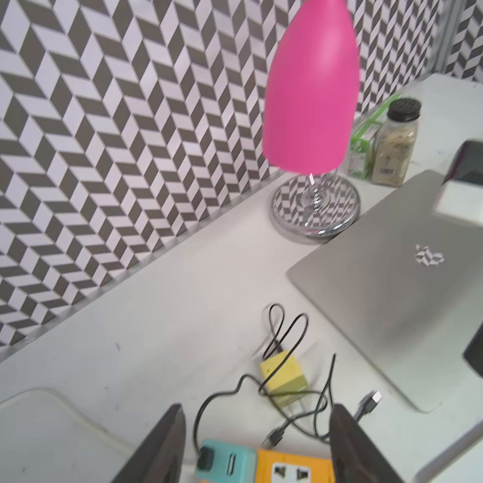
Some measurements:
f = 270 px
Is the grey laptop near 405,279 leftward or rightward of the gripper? Right.
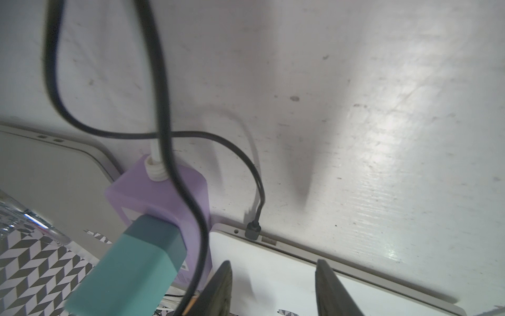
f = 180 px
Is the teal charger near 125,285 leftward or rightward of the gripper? Left.
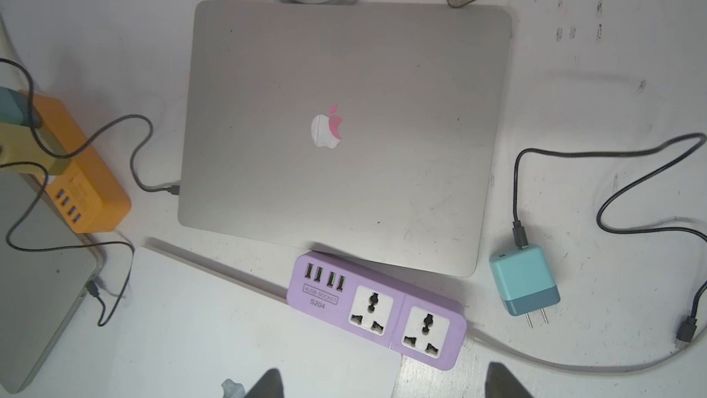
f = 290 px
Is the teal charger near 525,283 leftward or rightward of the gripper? Right.
